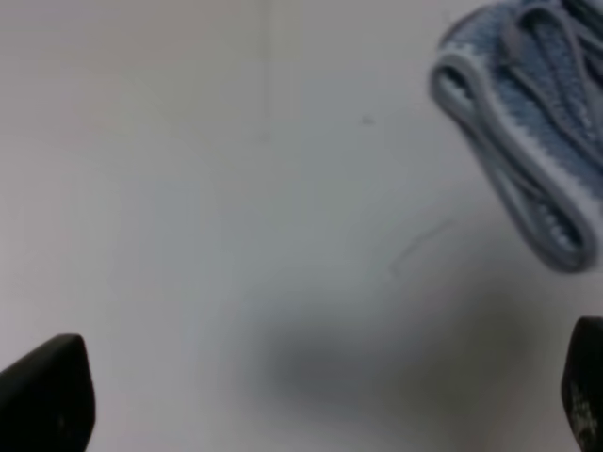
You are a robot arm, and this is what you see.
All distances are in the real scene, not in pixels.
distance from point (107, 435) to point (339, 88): 0.223 m
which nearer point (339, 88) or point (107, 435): point (107, 435)
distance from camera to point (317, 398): 0.298 m
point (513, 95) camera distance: 0.328 m
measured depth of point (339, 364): 0.304 m
